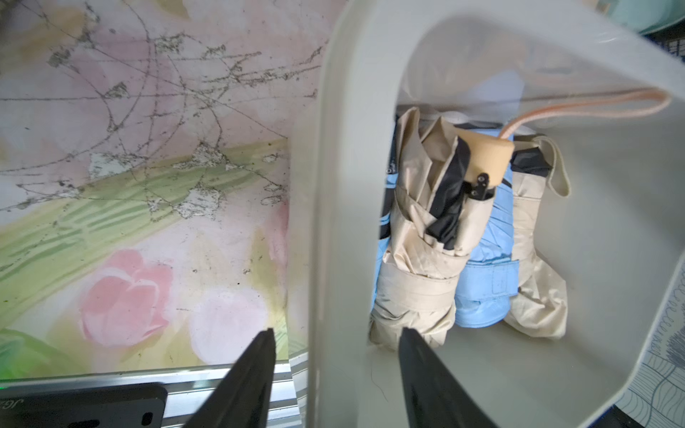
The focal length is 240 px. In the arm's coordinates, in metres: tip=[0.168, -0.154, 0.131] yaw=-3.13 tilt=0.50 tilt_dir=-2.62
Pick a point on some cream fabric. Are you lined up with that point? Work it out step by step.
Cream fabric: at (538, 312)
Going straight down, the gripper lands at: (276, 242)
Error right in the image ≈ 0.226 m
Error up in the image ≈ -0.074 m
Image right, in the arm's axes = (cos(yaw), sin(yaw)) = (cos(-3.13), sin(-3.13)) = (-1.000, -0.012)
Image up, in the arm's axes = (-sin(yaw), cos(yaw)) = (0.012, -1.000)
Move = error right × image right + error up × image up = 0.226 × (-1.000, -0.012) + (-0.074) × (0.012, -1.000) = (-0.227, 0.071) m
New position = tip + move = (0.168, -0.154) + (-0.227, 0.071) = (-0.059, -0.083) m
Length of the move = √((-0.227)² + 0.071²) = 0.238 m
Lined up (within 0.02 m)? 0.238 ≥ 0.02, so no
